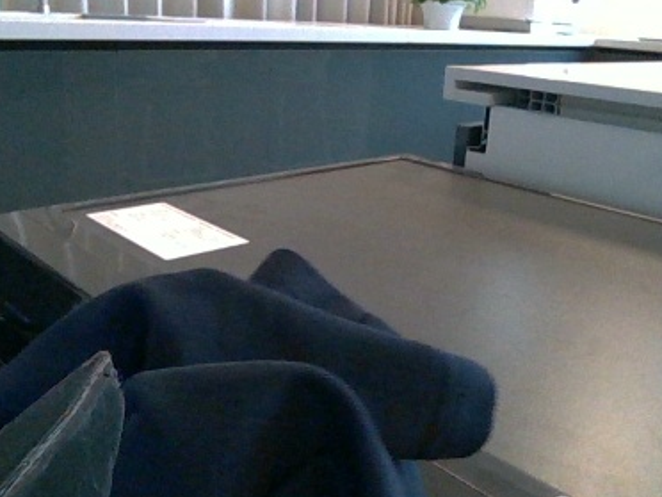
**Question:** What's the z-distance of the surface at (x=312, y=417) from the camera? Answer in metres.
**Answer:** The surface at (x=312, y=417) sits about 0.191m away.

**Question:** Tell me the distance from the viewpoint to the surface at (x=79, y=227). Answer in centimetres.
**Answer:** Approximately 57.4cm.

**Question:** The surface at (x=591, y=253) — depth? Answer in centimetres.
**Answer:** Roughly 62.1cm from the viewpoint.

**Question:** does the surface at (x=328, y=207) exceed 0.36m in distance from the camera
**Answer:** Yes

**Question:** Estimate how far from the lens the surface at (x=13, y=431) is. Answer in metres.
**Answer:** About 0.083m.

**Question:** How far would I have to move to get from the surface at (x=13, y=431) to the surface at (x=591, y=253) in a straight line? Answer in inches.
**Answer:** 23.6in

